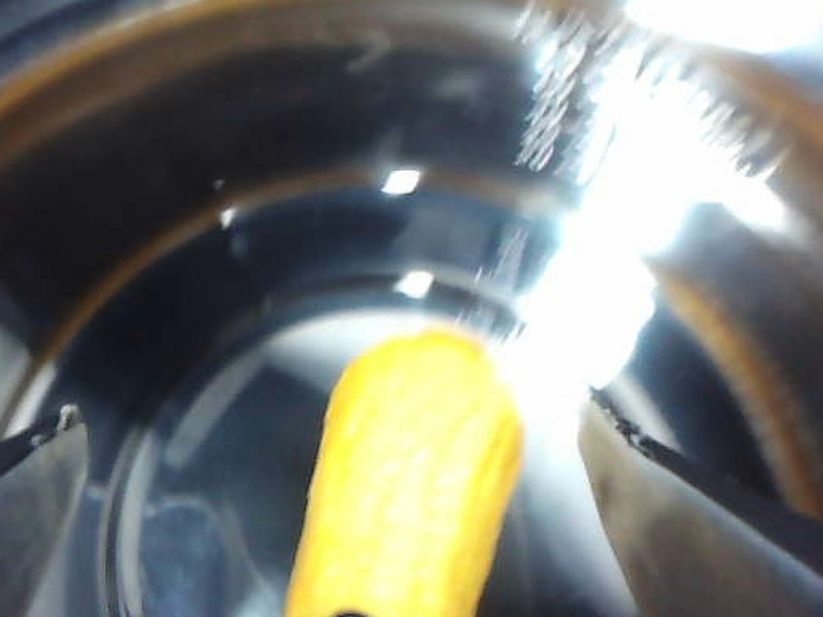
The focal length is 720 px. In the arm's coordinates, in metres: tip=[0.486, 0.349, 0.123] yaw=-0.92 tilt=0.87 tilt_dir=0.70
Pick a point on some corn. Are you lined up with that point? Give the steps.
Corn: pixel (405, 485)
Where the gripper would land if it went straight down: (339, 428)
Gap right in the image ≈ 0.012 m
Gap up in the image ≈ -0.010 m
Image right, in the arm's axes = (cos(yaw), sin(yaw)) = (cos(-0.92), sin(-0.92)) = (0.606, -0.796)
Image up, in the arm's axes = (-sin(yaw), cos(yaw)) = (0.796, 0.606)
Move = gap right × image right + gap up × image up = 0.012 × (0.606, -0.796) + (-0.010) × (0.796, 0.606) = (-0.001, -0.016) m
Target = tip + move = (0.486, 0.349) + (-0.001, -0.016) = (0.485, 0.333) m
Distance to move = √((-0.001)² + (-0.016)²) = 0.016 m
Lined up (within 0.02 m)? 0.016 < 0.02, so yes
